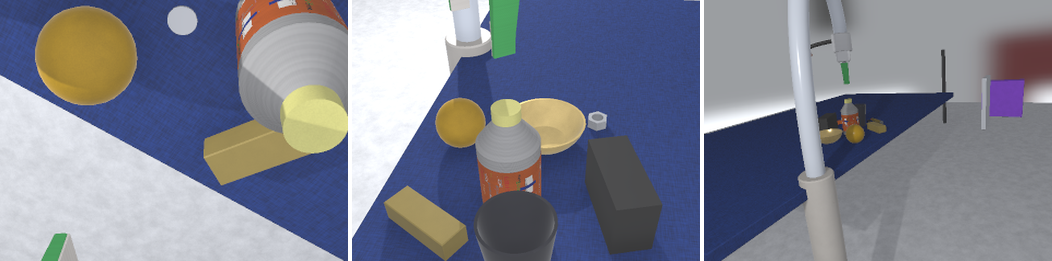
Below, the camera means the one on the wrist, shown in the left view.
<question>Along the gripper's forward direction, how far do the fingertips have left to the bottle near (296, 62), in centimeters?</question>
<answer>9.2 centimeters</answer>
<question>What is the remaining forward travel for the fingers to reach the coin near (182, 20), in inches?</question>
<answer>8.0 inches</answer>
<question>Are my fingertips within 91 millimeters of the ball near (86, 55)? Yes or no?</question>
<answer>No</answer>
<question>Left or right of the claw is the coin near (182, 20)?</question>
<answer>Left</answer>
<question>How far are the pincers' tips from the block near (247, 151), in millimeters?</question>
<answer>202 millimeters</answer>
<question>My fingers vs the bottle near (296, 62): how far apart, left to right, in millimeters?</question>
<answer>Right 36 millimeters</answer>
